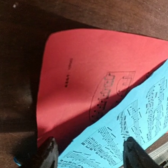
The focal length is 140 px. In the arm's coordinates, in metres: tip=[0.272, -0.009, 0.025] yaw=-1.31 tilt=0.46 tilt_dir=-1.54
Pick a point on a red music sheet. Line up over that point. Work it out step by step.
Red music sheet: pixel (77, 71)
Going straight down, the gripper lands at: (78, 124)
Gap right in the picture ≈ 0.001 m
Gap up in the picture ≈ 0.049 m
Picture right, in the arm's axes = (cos(yaw), sin(yaw)) = (cos(-1.31), sin(-1.31)) = (0.258, -0.966)
Picture up, in the arm's axes = (-sin(yaw), cos(yaw)) = (0.966, 0.258)
Move = gap right · picture right + gap up · picture up = 0.001 · (0.258, -0.966) + 0.049 · (0.966, 0.258) = (0.048, 0.012) m
New position = tip + move = (0.272, -0.009) + (0.048, 0.012) = (0.320, 0.003) m
Distance to move = √(0.048² + 0.012²) = 0.049 m
Lined up before the move (within 0.02 m)? 0.049 ≥ 0.02, so no
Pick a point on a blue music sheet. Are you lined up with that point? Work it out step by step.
Blue music sheet: pixel (153, 109)
Going straight down, the gripper lands at: (78, 124)
Gap right in the picture ≈ 0.099 m
Gap up in the picture ≈ -0.032 m (measured parallel to the ground, though from here the point appears above the landing spot)
Picture right, in the arm's axes = (cos(yaw), sin(yaw)) = (cos(-1.31), sin(-1.31)) = (0.258, -0.966)
Picture up, in the arm's axes = (-sin(yaw), cos(yaw)) = (0.966, 0.258)
Move = gap right · picture right + gap up · picture up = 0.099 · (0.258, -0.966) + (-0.032) · (0.966, 0.258) = (-0.005, -0.104) m
New position = tip + move = (0.272, -0.009) + (-0.005, -0.104) = (0.267, -0.113) m
Distance to move = √((-0.005)² + (-0.104)²) = 0.104 m
Lined up (within 0.02 m)? 0.104 ≥ 0.02, so no
